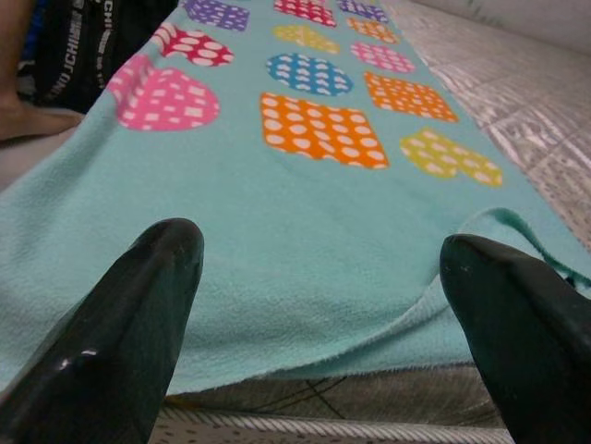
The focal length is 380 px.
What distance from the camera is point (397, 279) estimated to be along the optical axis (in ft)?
0.896

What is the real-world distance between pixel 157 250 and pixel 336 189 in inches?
10.77

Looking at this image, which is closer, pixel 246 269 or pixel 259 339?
pixel 259 339

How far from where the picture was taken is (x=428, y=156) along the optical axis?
44.1 centimetres

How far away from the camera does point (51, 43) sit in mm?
922

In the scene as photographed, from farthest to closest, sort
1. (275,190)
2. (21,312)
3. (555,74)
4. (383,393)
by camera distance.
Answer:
(555,74)
(275,190)
(383,393)
(21,312)

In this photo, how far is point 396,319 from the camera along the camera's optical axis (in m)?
0.235

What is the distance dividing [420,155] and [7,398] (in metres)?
0.437

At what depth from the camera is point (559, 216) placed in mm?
413

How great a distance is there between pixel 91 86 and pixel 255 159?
0.826m

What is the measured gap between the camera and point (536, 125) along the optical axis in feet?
2.122

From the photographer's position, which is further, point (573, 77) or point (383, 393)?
point (573, 77)

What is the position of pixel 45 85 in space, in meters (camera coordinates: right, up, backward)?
(-0.648, 0.340, -0.952)

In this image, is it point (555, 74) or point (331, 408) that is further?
point (555, 74)

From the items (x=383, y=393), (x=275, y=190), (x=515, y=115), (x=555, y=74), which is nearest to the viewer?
(x=383, y=393)

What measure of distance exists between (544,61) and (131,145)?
1230 millimetres

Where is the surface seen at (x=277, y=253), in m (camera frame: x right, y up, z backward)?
(-0.016, -0.024, -0.264)

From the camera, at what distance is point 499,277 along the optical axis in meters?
0.076

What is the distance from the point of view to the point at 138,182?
283 mm

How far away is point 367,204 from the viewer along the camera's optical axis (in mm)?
337

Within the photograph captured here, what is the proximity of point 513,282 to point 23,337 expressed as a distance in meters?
0.221

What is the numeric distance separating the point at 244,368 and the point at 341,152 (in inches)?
10.07

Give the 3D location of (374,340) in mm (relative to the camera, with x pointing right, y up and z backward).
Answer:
(44, -72, -226)
